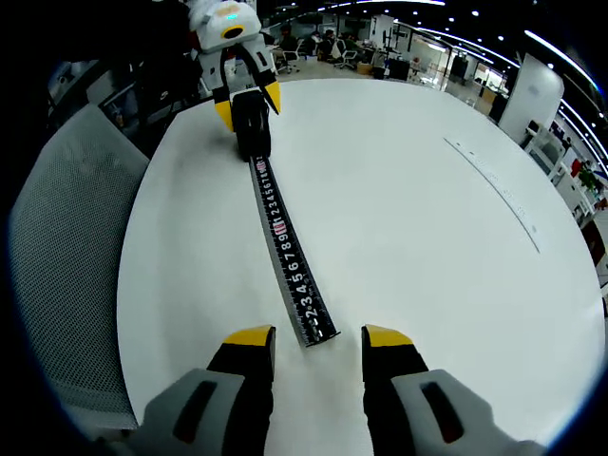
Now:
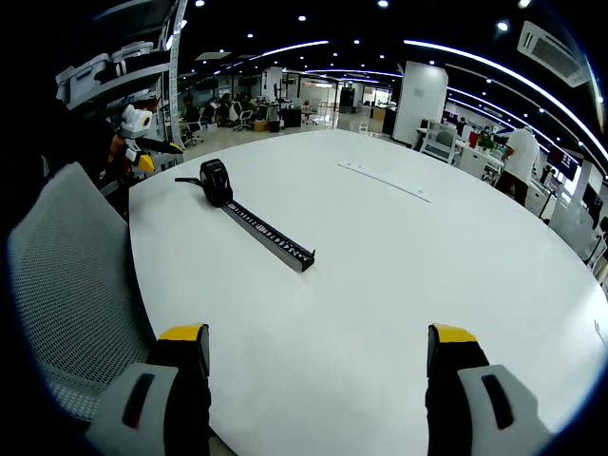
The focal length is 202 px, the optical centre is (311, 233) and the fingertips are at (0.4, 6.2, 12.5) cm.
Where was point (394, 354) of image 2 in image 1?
out of view
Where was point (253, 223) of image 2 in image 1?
[270, 201]
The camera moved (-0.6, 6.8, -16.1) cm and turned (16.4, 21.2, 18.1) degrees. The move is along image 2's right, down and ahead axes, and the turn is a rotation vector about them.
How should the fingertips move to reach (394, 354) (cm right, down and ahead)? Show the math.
Same point in image 1: out of view, so can't triangulate
Depth ≈ 17.8 cm
Right of the camera ≈ 9.1 cm
Down from the camera ≈ 13.2 cm
From the fingertips = (right, down, depth) - fingertips = (9.1, 13.2, 17.8) - (0.4, 6.2, 12.5) = (8.7, 7.0, 5.3) cm
Between the fingers? no
